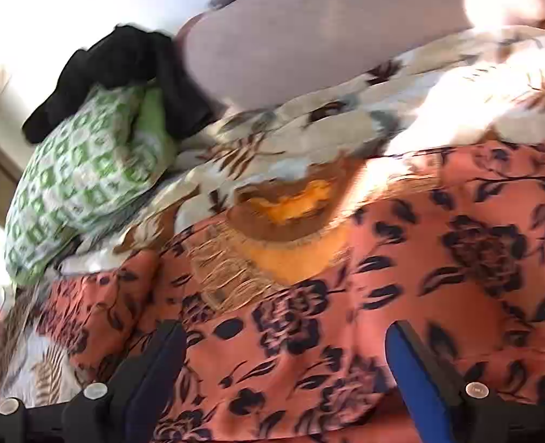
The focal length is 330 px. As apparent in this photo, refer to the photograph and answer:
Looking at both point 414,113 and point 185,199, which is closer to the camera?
point 414,113

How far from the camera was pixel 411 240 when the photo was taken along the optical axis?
0.680ft

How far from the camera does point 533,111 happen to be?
9.50 inches

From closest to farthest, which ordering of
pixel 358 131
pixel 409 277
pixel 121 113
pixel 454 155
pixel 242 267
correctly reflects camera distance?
pixel 409 277 → pixel 454 155 → pixel 242 267 → pixel 358 131 → pixel 121 113

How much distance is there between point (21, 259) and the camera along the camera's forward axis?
53.3cm

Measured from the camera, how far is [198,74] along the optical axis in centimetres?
49.6

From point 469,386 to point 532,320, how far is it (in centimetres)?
13.1

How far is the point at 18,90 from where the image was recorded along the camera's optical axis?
0.819m

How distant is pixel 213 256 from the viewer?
0.352 meters

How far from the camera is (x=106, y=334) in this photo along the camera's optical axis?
1.000ft

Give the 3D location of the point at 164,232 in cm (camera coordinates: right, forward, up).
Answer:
(-14.7, 43.5, -1.4)

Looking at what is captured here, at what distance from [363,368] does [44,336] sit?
56.5 centimetres

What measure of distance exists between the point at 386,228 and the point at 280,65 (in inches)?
13.28

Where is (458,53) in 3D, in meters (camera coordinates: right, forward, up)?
(0.241, 0.346, 0.223)

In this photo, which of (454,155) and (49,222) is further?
(49,222)

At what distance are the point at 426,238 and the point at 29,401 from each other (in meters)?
0.595

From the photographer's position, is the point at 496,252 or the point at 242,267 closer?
the point at 496,252

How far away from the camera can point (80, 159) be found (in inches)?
18.46

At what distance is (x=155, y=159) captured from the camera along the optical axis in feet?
1.569

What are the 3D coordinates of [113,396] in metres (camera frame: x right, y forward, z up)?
(-0.041, 0.070, -0.044)

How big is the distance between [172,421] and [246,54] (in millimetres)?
479

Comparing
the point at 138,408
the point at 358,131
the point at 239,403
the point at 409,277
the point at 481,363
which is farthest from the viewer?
the point at 358,131

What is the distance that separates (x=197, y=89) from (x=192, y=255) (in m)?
0.287
